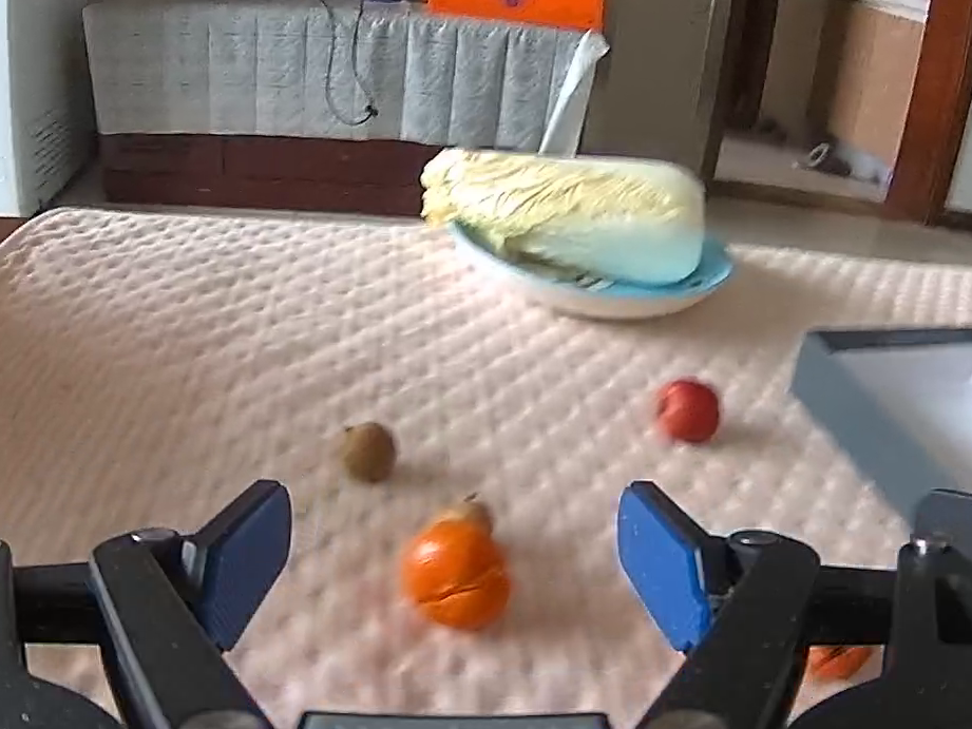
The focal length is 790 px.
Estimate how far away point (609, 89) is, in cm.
219.8
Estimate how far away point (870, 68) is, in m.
2.982
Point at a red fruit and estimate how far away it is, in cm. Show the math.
Position in the image: (687, 408)
Opposite edges: (688, 377), (688, 444)
Size in the image = 444 - 377 = 67 px
Real size ≈ 3.4 cm
Distance from the camera = focal length × real size / size in the image = 790 × 3.4 / 67 = 40.1 cm
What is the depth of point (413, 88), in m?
1.774
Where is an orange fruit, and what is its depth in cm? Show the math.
Position in the image: (455, 579)
Opposite edges: (402, 595), (504, 552)
Size in the image = √((504 - 402)² + (595 - 552)²) = 111 px
Real size ≈ 3.9 cm
Distance from the camera = focal length × real size / size in the image = 790 × 3.9 / 111 = 27.8 cm
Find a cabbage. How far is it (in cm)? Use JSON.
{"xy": [565, 222], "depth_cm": 52.4}
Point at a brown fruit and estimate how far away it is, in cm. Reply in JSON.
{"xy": [369, 452], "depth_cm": 33.9}
